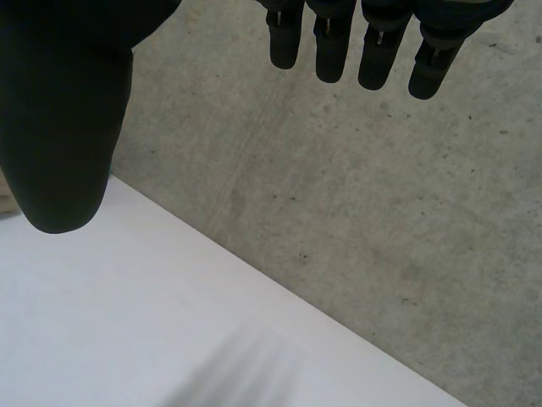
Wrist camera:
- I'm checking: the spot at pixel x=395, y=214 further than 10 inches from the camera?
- Yep.
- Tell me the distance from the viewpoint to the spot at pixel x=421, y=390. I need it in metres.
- Estimated at 0.561 metres.
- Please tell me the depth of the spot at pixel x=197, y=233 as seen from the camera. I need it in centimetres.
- The camera is 72.5 centimetres from the spot at pixel x=197, y=233.
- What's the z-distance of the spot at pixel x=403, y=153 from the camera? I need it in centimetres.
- The depth is 60.8 centimetres.
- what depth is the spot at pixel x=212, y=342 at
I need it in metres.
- The depth is 0.409 metres.
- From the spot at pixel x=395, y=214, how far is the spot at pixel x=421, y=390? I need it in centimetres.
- The distance is about 30.3 centimetres.
